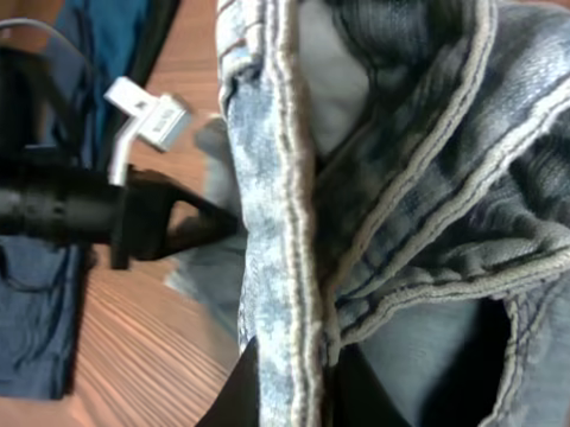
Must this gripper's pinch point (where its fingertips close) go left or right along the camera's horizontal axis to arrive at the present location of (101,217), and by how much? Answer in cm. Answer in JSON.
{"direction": "left", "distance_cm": 13.2}

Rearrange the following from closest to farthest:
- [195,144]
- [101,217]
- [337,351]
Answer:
[337,351]
[101,217]
[195,144]

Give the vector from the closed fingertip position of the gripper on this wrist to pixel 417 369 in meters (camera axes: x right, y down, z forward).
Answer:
(0.066, 0.050, 0.109)

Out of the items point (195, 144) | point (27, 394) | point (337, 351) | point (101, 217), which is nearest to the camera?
point (337, 351)

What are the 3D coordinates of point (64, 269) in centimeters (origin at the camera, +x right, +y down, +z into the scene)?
(-25.8, 6.6, 46.8)

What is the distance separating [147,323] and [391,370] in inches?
10.81

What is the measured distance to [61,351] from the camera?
45.2 cm

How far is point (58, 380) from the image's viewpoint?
445mm

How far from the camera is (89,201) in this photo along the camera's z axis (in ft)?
0.885

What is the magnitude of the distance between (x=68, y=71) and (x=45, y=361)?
0.354 meters

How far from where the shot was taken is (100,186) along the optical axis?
10.84 inches

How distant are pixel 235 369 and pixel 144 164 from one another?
40.8 centimetres

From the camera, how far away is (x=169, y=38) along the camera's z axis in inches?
18.09

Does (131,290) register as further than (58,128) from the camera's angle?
No

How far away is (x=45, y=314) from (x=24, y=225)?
0.842 ft

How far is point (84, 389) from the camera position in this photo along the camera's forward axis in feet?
1.432

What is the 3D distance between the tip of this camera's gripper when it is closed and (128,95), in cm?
25.6

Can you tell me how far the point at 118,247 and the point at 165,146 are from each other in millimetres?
78

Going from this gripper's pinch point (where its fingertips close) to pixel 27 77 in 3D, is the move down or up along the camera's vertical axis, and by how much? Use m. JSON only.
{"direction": "up", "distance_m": 0.117}

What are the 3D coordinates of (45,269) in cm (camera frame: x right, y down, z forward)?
(-28.6, 6.8, 47.8)

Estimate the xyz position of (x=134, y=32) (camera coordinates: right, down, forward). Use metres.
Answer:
(-0.181, -0.219, 0.474)

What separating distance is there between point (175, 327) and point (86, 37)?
396 mm

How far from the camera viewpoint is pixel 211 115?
39.8 cm

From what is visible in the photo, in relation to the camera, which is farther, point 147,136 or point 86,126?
point 86,126

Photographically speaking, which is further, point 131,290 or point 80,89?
point 80,89

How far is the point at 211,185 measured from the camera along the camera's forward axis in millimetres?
375

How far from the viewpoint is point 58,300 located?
46.4 cm
